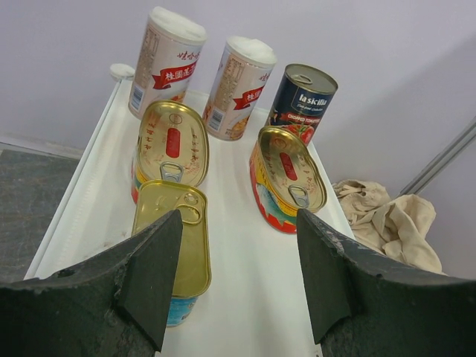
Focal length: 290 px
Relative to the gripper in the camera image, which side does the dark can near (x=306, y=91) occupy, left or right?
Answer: right
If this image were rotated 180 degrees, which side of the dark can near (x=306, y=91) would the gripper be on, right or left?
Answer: right
